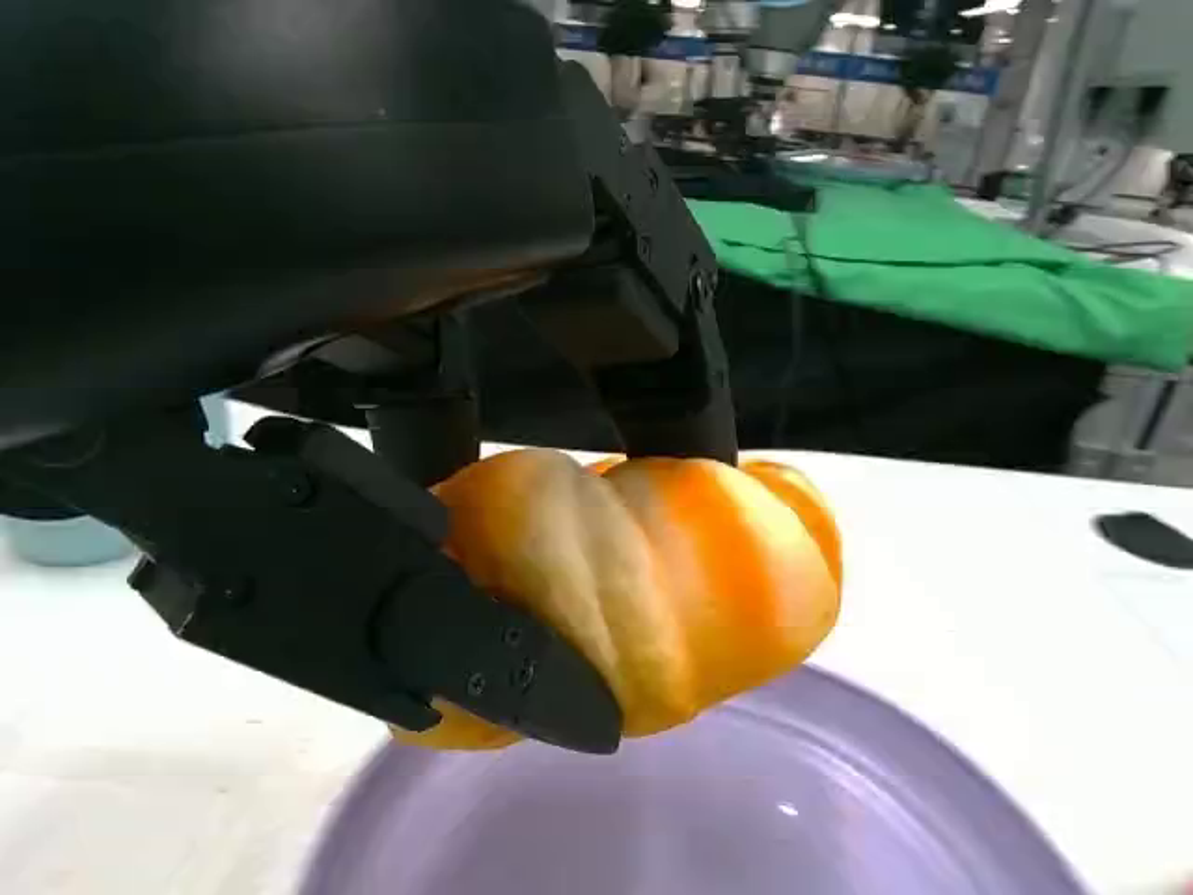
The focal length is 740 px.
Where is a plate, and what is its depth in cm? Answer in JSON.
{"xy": [802, 787], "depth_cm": 23.0}
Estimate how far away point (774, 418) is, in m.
0.649
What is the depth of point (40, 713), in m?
0.239
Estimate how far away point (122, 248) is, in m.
0.053
